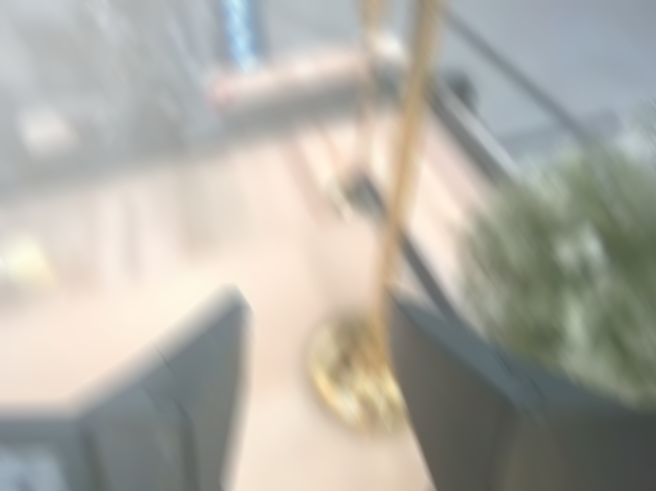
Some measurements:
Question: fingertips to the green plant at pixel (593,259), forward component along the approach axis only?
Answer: about 0.106 metres

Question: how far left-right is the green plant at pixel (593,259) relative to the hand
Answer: right: 0.143 metres

